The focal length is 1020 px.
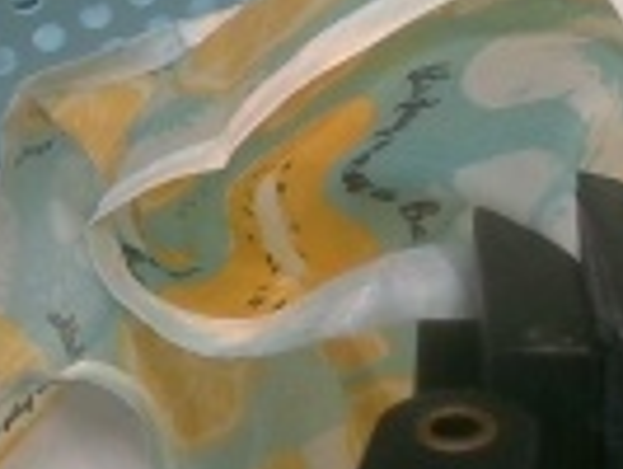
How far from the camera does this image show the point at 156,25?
326 millimetres

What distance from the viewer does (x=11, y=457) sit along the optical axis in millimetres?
280

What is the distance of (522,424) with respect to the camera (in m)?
0.07

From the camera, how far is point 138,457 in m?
0.27
